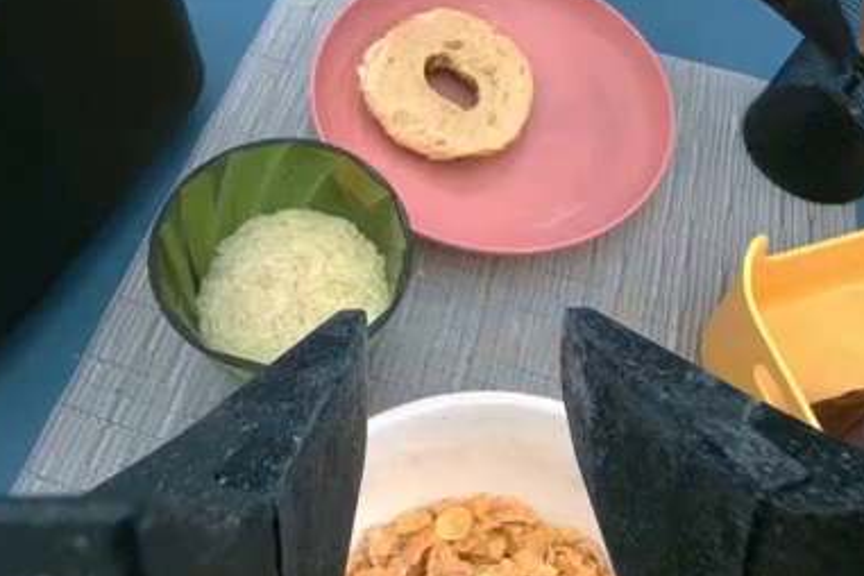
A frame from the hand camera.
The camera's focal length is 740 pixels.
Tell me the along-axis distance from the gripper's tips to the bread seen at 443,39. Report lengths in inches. 13.2 in.
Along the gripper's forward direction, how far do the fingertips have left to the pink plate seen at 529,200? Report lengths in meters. 0.279 m.
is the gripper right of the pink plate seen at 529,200 No.
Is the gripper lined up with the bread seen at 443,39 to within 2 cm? Yes.
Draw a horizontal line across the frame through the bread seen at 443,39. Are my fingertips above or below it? Below.
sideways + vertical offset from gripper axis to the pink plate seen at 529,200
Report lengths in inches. 2.0 in right; 2.8 in down.
